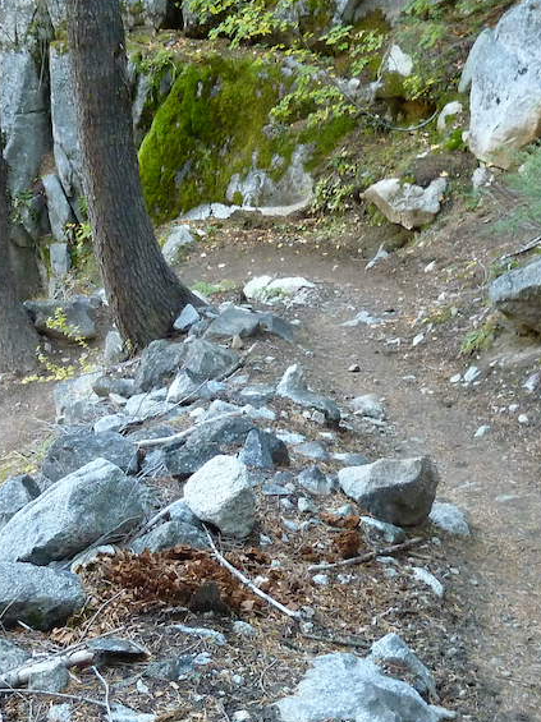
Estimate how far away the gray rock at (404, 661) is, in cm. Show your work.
Edges: (371, 647), (436, 695)
Real span ≈ 34.3 cm
Span in the image = sqrt((436 - 371)^2 + (695 - 647)^2) = 81 px
Focal length ≈ 900 px
Distance = focal length * real span / span in the image = 900 * 34.3 / 81 = 381.1 cm
